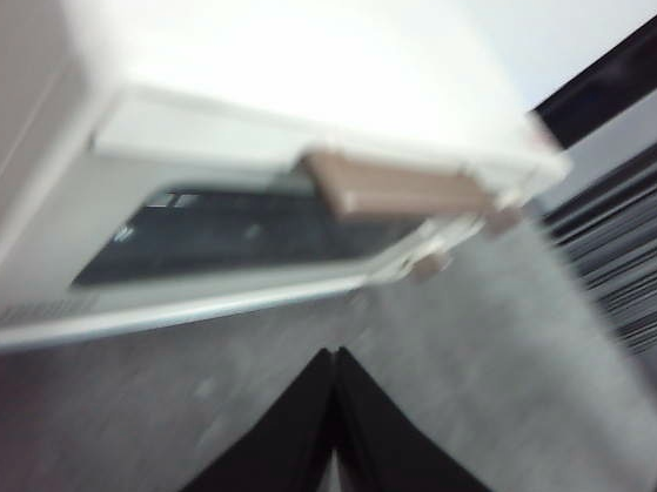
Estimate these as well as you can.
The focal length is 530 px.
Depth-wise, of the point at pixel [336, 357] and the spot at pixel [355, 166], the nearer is the point at pixel [336, 357].
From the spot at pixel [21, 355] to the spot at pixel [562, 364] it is 66 centimeters.
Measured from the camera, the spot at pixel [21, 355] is 27 centimeters away.
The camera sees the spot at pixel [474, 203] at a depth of 26 centimeters.
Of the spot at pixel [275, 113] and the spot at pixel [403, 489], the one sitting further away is the spot at pixel [275, 113].
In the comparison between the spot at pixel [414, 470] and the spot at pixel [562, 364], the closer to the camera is the spot at pixel [414, 470].
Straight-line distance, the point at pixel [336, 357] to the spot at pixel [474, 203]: 17 centimeters.
